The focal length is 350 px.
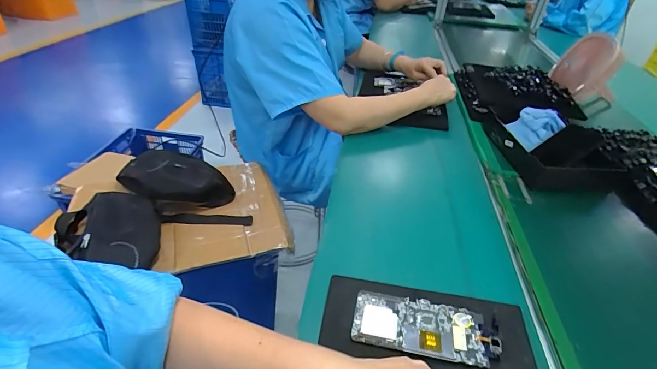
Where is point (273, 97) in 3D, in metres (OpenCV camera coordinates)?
(-0.133, -0.209, 0.846)

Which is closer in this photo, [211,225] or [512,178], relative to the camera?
[512,178]

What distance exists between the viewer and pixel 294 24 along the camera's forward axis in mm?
797

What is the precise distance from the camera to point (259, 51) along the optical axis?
2.697ft

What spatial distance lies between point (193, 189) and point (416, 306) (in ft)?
1.902

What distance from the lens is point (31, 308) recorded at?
21.5cm

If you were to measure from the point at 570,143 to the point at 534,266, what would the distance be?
0.349 metres

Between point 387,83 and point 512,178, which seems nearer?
point 512,178

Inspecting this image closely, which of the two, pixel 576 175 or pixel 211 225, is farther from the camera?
pixel 211 225

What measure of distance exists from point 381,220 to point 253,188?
36.5 centimetres

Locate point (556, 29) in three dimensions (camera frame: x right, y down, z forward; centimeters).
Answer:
(103.0, -70.1, 160.0)

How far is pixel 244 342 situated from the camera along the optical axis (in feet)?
1.090

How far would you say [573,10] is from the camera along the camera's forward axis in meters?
1.541

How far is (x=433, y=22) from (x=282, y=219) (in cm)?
126.5

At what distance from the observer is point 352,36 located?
108.6cm

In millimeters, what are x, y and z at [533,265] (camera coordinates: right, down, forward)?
(289, 115, 500)

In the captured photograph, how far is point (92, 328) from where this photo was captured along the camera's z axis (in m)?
0.248

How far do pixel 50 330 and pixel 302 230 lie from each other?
1352 millimetres

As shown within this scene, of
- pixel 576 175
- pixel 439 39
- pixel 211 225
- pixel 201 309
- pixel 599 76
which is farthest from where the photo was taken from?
pixel 439 39

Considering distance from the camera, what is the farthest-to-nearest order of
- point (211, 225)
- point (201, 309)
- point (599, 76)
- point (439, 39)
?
point (439, 39) → point (599, 76) → point (211, 225) → point (201, 309)

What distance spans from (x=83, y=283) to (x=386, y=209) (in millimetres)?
569

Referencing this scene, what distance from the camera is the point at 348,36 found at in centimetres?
107.7

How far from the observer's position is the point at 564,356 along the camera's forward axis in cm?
41.0
